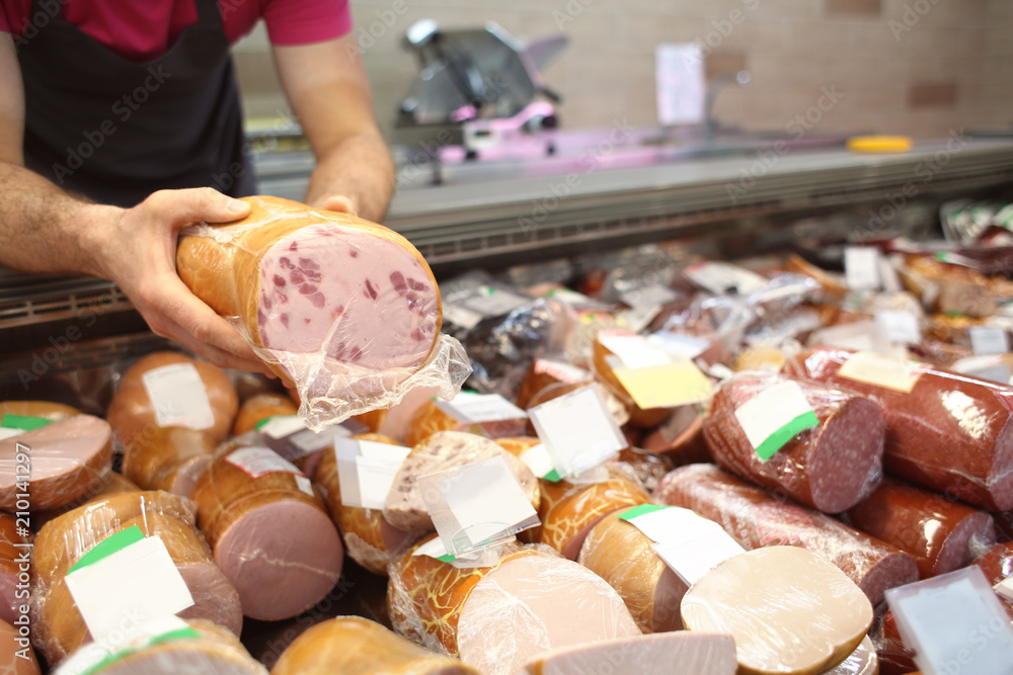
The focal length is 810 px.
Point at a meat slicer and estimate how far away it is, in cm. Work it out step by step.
Pixel: (474, 88)
Endpoints: (403, 100), (565, 44)
Span in pixels = √((565 - 403)² + (100 - 44)²) = 171 px
Actual span ≈ 42.0 cm
Depth = focal length × actual span / span in pixels = 810 × 42.0 / 171 = 198.9 cm
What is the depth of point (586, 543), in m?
0.898
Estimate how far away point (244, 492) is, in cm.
89.4
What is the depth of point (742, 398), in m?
1.004
